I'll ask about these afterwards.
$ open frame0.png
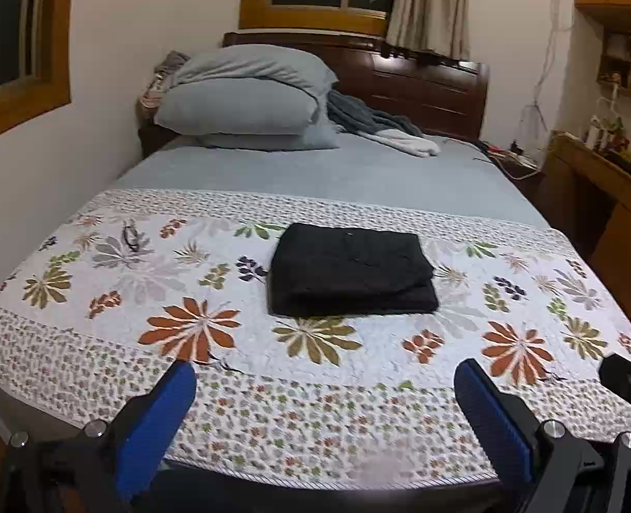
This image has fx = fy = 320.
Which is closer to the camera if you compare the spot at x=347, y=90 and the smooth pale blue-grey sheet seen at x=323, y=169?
smooth pale blue-grey sheet seen at x=323, y=169

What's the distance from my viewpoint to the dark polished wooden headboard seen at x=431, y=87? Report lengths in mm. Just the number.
1849

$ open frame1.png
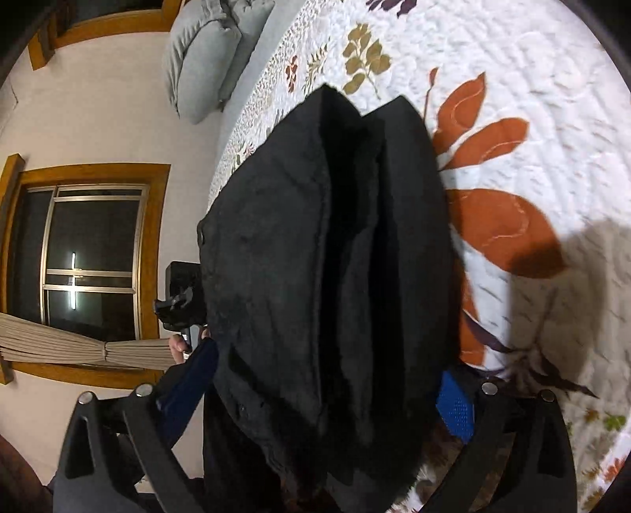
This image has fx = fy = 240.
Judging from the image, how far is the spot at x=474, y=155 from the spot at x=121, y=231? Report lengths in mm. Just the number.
1991

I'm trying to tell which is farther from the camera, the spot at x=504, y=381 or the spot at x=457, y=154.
spot at x=457, y=154

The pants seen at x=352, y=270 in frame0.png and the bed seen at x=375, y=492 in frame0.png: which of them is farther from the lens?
pants

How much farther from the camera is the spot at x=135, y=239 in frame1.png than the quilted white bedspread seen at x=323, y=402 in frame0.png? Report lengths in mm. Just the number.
973

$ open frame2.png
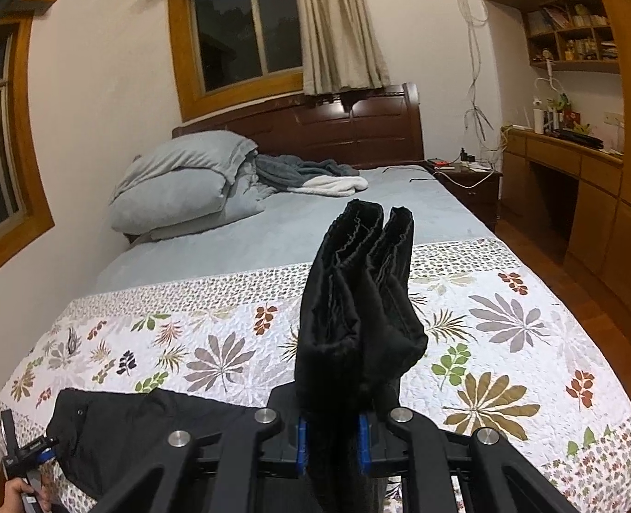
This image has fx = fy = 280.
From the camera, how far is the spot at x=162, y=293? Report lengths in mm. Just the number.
863

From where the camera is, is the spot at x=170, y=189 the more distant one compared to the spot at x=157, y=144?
nope

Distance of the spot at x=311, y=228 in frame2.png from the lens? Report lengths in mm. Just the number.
1092

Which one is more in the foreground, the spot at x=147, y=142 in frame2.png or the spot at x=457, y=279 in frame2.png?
spot at x=457, y=279 in frame2.png

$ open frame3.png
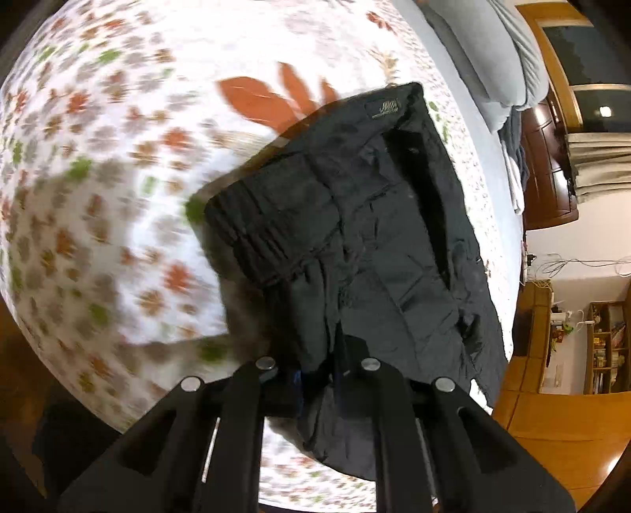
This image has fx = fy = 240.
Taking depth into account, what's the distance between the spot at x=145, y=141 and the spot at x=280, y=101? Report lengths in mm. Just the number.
83

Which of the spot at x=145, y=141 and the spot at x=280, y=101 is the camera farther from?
spot at x=280, y=101

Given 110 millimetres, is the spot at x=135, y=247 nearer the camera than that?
yep

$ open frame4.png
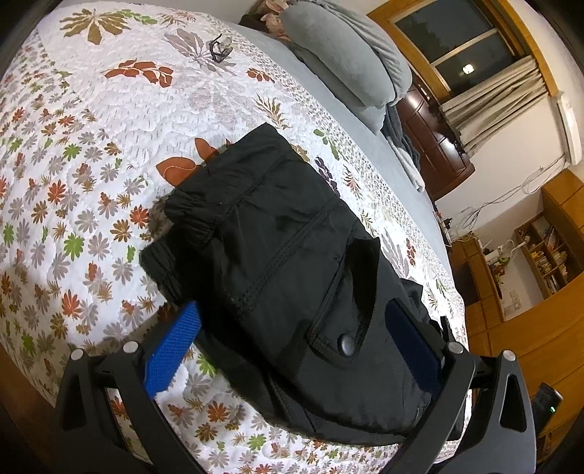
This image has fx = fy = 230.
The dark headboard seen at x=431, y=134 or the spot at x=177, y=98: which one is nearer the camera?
spot at x=177, y=98

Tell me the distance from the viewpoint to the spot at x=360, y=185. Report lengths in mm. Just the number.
530

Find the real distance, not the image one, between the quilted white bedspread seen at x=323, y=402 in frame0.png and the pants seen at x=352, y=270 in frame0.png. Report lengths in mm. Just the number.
261

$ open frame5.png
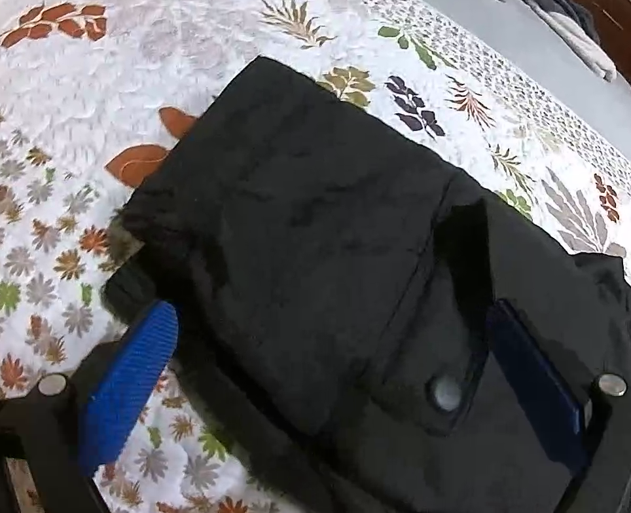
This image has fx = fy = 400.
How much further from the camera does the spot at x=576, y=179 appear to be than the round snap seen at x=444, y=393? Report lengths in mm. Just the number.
332

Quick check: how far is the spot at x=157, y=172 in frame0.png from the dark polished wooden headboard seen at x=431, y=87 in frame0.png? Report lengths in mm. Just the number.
1796

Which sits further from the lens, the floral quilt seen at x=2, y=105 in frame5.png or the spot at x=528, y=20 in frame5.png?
spot at x=528, y=20 in frame5.png

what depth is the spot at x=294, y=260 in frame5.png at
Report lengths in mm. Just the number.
153

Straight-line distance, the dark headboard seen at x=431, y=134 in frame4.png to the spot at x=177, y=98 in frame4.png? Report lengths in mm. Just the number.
2099

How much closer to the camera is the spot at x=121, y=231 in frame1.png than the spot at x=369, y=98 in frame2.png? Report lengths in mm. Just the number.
381

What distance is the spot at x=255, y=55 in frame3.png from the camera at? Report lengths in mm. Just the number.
107

